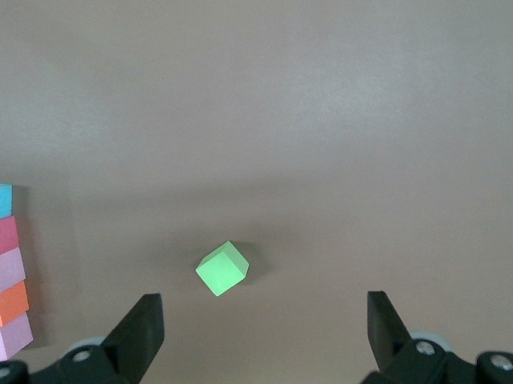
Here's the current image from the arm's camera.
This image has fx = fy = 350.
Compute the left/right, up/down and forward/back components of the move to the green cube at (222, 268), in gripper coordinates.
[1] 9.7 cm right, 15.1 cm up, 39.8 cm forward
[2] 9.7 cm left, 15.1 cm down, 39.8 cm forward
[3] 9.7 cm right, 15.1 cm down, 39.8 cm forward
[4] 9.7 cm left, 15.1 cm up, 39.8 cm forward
2
